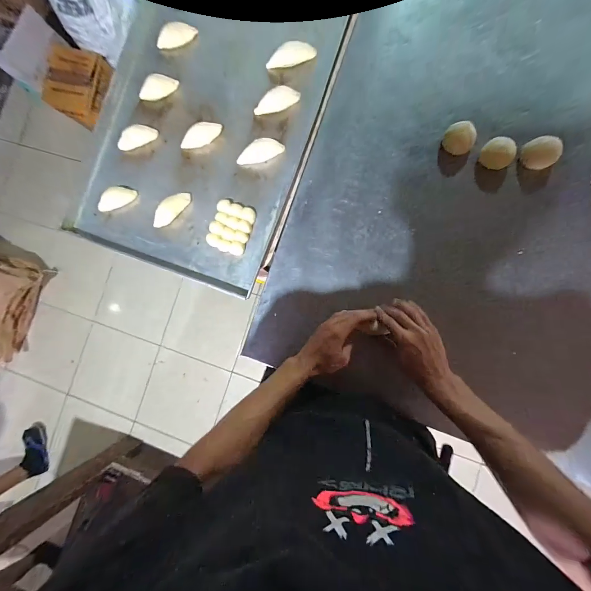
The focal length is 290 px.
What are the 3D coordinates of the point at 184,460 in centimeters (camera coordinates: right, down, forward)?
(-13.9, 20.8, 36.4)

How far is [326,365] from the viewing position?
1.592 ft

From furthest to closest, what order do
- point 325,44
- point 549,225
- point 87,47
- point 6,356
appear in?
point 6,356 → point 87,47 → point 325,44 → point 549,225

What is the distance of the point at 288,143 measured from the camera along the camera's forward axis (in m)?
0.598

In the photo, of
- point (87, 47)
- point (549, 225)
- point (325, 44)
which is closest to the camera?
point (549, 225)

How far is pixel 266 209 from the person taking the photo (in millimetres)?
594

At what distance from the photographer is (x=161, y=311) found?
6.578ft

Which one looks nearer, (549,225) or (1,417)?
(549,225)

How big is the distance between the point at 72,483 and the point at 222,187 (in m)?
1.246

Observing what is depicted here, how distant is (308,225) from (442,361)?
0.335 meters

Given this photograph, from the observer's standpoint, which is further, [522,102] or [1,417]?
[1,417]

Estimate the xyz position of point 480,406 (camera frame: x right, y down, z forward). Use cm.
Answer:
(26.0, 15.6, 40.4)

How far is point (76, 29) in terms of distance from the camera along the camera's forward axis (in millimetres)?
1268

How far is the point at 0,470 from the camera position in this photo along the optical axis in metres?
1.650

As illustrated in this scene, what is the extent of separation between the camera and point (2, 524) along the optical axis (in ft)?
2.797

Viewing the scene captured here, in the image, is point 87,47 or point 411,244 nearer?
point 411,244

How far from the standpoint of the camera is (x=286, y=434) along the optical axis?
1.561 ft

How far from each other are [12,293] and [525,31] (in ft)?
7.027

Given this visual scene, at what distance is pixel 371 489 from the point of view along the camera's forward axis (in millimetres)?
266

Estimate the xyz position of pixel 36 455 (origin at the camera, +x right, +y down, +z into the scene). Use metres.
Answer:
(-1.341, 0.830, 1.496)

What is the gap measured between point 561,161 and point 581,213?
102mm

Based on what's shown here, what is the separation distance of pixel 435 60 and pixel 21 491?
7.895ft

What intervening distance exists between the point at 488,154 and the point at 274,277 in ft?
1.462
